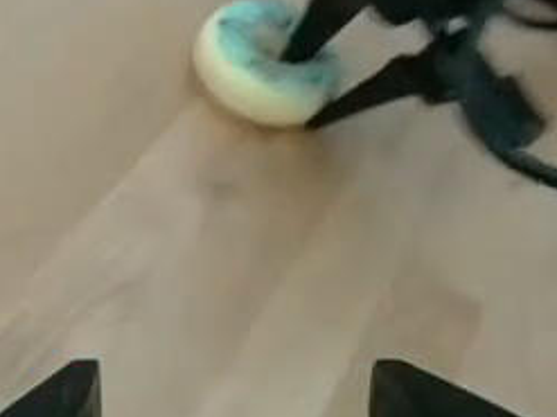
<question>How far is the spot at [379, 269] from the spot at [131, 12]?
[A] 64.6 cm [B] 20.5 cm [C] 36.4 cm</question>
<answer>B</answer>
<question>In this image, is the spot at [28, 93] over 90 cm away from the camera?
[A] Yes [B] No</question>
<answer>B</answer>
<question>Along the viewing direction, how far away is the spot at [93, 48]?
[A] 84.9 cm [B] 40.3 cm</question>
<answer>B</answer>
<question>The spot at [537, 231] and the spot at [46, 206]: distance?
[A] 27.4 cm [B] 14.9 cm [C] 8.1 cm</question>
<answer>A</answer>
